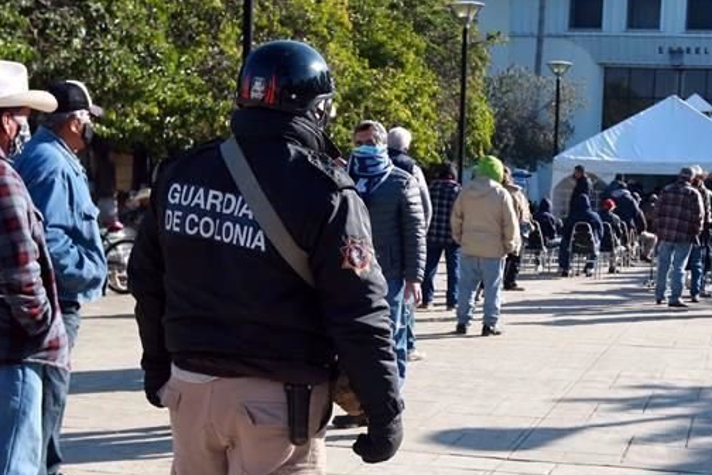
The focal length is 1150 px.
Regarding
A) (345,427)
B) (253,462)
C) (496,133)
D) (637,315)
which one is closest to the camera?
(253,462)

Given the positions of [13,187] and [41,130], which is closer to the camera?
[13,187]

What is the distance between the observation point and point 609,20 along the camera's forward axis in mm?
44945

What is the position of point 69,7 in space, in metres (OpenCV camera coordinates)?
(-3.13, -2.52, 13.19)

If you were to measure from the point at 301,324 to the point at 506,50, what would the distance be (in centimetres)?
4395

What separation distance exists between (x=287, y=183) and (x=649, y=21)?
44.1m

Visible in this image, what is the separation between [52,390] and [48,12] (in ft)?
29.4

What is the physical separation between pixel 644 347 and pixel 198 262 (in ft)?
26.5

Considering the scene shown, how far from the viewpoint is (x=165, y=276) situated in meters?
3.23

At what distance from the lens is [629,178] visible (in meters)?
37.8

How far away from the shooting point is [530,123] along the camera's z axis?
39681 mm

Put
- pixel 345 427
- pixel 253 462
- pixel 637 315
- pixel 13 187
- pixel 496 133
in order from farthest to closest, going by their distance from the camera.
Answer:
pixel 496 133 > pixel 637 315 > pixel 345 427 > pixel 13 187 > pixel 253 462

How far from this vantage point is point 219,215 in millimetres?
3033

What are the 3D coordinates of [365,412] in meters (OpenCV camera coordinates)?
(0.02, 0.46, 3.00)

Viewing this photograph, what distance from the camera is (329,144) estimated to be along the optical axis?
3221mm

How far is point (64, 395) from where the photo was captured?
4.87 metres

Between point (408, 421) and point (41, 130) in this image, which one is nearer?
point (41, 130)

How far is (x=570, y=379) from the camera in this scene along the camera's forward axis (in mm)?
8665

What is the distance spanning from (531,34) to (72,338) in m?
42.1

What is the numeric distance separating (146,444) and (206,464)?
3479 millimetres

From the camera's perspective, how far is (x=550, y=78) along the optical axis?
41462 millimetres

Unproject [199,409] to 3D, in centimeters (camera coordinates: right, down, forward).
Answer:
(-41, 45, 307)

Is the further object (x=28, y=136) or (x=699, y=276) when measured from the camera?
(x=699, y=276)
